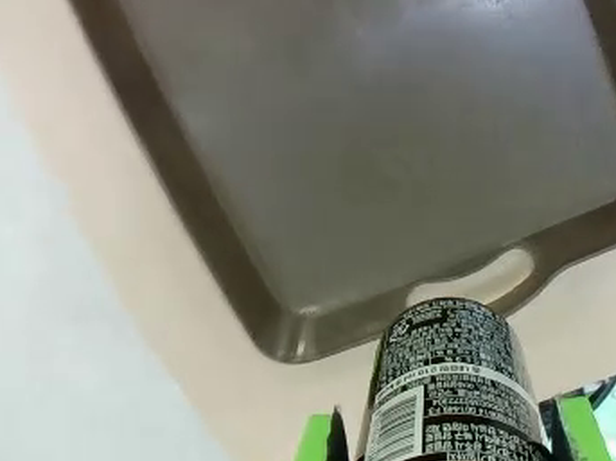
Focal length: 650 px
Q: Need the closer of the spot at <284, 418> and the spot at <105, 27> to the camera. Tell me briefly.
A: Should be the spot at <105, 27>.
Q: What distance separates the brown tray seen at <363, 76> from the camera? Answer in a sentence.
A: I'd estimate 37 cm.
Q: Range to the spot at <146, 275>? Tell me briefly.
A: Close to 42 cm.
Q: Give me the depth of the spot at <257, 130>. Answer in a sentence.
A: I'd say 38 cm.
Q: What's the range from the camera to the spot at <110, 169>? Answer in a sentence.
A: I'd say 39 cm.
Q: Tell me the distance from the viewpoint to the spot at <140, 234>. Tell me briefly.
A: 41 cm, roughly.
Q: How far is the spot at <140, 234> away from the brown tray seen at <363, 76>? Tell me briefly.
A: Roughly 17 cm.
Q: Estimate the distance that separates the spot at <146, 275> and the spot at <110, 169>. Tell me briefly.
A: About 7 cm, straight-line.
